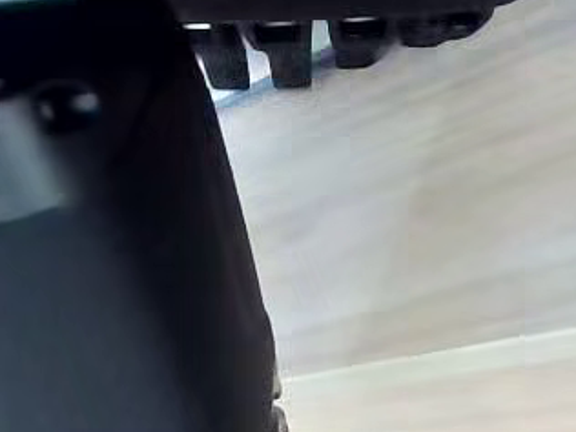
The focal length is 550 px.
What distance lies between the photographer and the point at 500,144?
156mm

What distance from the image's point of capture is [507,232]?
14.3 centimetres

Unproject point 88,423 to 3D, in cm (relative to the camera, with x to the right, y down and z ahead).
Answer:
(-2.2, 2.3, 6.3)

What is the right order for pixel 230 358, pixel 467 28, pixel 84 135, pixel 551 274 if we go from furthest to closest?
pixel 551 274 → pixel 467 28 → pixel 230 358 → pixel 84 135

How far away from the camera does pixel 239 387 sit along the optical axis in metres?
0.074

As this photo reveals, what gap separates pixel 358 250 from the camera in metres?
0.166

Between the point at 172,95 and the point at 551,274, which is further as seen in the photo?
the point at 551,274

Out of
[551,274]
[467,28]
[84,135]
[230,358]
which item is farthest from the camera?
[551,274]

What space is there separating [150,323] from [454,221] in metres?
0.111

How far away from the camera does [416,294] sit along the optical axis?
150 millimetres

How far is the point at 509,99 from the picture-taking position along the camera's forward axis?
0.529ft

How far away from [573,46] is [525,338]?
0.088m

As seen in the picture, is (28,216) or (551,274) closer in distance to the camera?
(28,216)

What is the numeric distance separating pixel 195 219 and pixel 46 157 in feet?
0.060

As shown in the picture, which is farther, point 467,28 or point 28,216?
point 467,28

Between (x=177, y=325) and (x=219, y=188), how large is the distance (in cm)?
1.7

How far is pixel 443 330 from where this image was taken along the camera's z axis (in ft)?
0.467

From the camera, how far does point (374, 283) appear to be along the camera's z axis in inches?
6.21

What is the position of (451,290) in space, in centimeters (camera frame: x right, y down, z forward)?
(4.3, 1.9, 14.5)

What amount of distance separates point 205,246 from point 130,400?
0.060 ft

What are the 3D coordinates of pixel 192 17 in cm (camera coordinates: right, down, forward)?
(-1.2, -2.4, 6.6)

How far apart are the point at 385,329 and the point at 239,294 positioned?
86 mm

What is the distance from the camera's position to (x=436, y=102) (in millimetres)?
176
